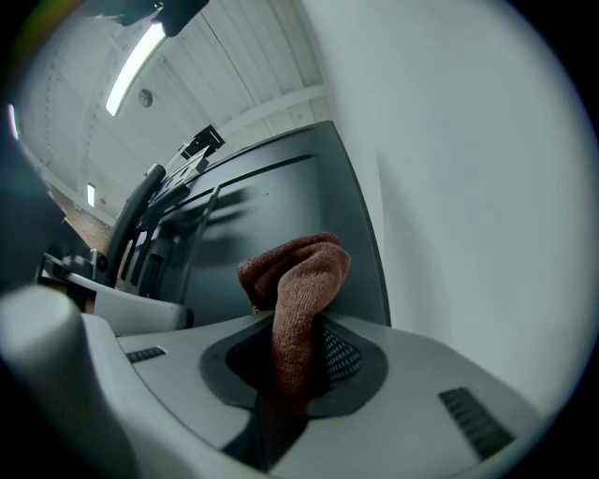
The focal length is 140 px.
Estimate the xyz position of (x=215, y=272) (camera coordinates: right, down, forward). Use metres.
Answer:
(-0.121, 0.050, 0.184)

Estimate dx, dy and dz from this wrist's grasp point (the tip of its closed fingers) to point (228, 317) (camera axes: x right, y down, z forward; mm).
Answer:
(-78, 43, 41)

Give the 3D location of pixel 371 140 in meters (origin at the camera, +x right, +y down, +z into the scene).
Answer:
(0.269, -0.366, 0.433)

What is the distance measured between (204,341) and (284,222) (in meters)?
0.153

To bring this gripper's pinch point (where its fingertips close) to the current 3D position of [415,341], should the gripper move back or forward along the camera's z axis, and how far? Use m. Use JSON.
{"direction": "back", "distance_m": 0.061}

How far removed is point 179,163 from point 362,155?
2.175 metres

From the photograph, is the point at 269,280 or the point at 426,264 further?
the point at 426,264

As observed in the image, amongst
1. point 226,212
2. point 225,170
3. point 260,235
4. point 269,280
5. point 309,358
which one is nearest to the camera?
point 309,358

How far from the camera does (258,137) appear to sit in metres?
1.382

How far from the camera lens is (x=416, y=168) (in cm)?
23.5

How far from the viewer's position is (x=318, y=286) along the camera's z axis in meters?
0.088

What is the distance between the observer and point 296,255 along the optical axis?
0.346 feet

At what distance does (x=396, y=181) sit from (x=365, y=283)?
1.201 feet

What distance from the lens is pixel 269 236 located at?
0.596 ft

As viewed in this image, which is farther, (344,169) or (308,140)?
(308,140)

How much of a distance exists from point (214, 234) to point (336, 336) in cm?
23.7

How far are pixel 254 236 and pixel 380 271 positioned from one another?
159 millimetres

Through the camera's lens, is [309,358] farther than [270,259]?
No

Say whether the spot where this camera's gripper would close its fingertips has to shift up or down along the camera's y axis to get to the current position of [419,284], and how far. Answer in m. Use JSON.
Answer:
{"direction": "down", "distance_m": 0.069}

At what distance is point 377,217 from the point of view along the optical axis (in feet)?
1.881

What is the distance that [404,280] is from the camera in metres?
0.380

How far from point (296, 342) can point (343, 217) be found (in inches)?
5.23

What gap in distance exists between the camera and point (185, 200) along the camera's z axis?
346 mm

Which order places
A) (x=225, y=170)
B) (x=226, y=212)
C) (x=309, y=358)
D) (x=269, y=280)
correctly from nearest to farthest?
(x=309, y=358), (x=269, y=280), (x=226, y=212), (x=225, y=170)

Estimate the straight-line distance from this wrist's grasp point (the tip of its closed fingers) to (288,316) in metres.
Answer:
0.029

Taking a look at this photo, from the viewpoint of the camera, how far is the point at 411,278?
1.103ft

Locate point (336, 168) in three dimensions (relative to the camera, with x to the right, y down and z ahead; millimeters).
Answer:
(58, -108, 202)
